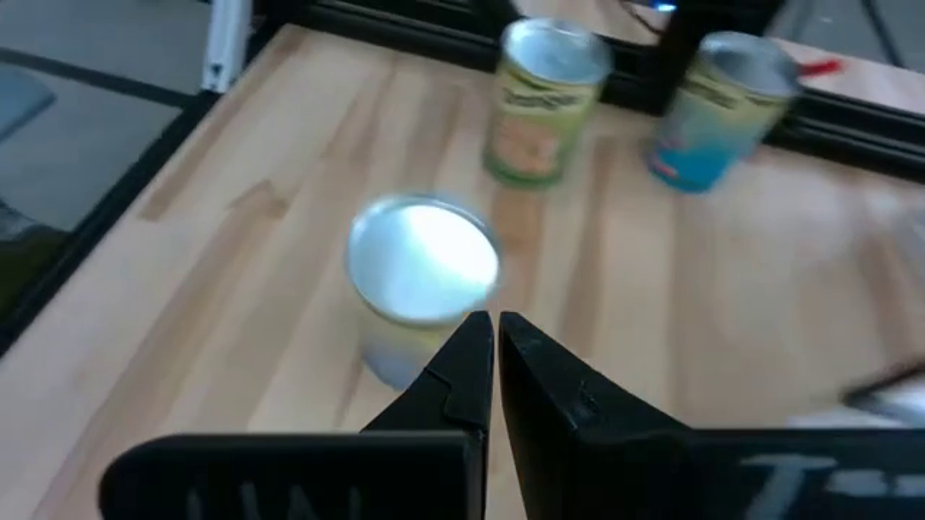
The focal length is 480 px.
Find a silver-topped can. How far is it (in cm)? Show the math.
Location: (421, 267)
Edges: (358, 325), (468, 210)
Apparent size = √((468 − 358)² + (325 − 210)²) = 159 px
True size ≈ 7.1 cm
Depth = focal length × true size / apparent size = 480 × 7.1 / 159 = 21.4 cm
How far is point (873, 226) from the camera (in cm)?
38.1
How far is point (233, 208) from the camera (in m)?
0.320
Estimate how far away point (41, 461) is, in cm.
22.8
